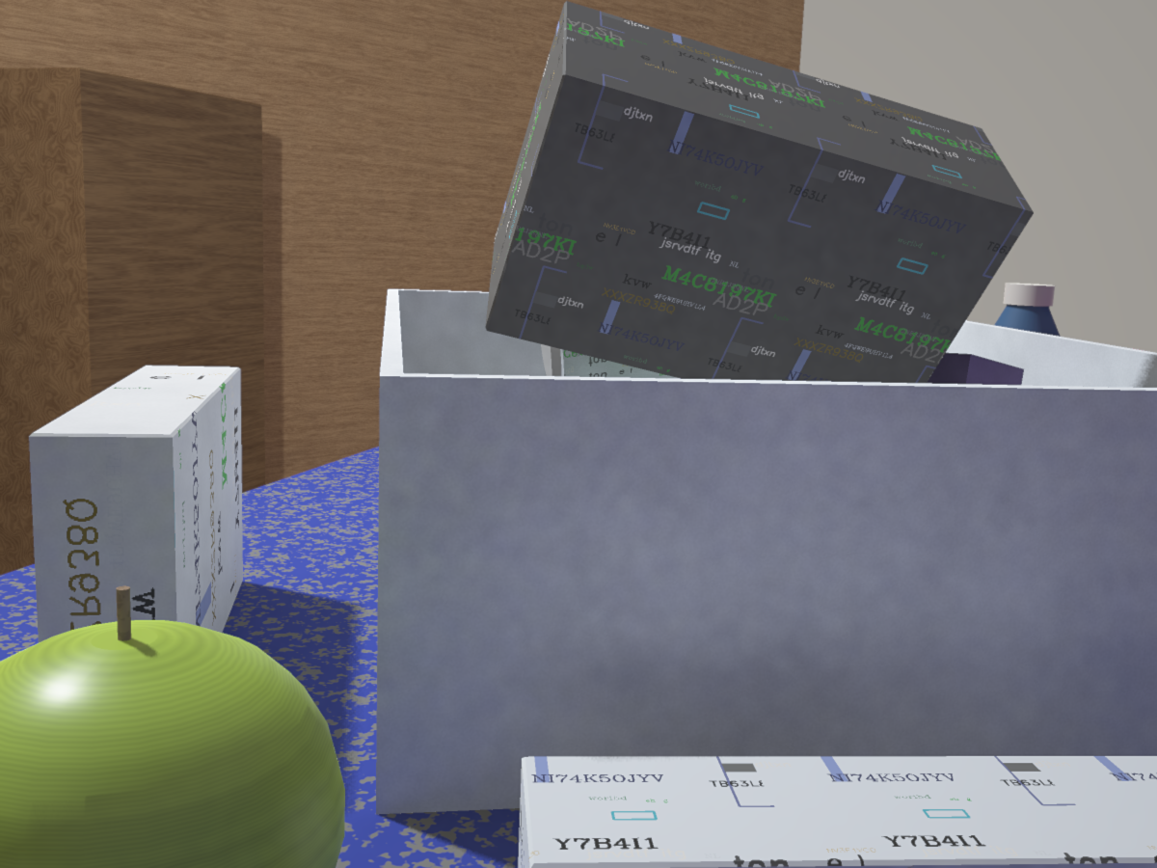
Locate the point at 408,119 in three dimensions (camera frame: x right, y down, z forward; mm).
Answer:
(-614, -1135, 4111)

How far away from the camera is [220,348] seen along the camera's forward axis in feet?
11.12

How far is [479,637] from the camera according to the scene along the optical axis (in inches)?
12.03

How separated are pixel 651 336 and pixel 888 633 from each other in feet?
0.50

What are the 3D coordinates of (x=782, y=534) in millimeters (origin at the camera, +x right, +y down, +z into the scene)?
(56, 28, 314)

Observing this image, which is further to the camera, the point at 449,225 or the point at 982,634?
the point at 449,225

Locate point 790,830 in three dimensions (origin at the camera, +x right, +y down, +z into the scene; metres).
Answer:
(0.044, 0.083, 0.237)

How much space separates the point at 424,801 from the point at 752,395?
0.466ft

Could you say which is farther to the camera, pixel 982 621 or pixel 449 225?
pixel 449 225

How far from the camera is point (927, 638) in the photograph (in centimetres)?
32.7

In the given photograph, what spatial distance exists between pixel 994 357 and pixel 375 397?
3.76 meters

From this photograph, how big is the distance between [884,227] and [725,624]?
0.540 feet

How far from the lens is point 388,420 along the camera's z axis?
0.29 metres

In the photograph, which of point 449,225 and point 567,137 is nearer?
point 567,137

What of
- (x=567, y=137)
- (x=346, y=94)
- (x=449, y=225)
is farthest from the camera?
(x=449, y=225)

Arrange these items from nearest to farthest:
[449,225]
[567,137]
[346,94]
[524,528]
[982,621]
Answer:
[524,528] < [982,621] < [567,137] < [346,94] < [449,225]

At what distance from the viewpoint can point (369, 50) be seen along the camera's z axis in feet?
12.98

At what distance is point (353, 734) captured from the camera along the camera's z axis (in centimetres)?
35.8

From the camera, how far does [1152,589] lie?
1.101ft

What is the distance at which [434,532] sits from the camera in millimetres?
298

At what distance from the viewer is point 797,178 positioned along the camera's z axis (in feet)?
1.27

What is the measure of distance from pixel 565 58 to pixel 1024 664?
237mm

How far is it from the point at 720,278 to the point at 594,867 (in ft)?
0.79
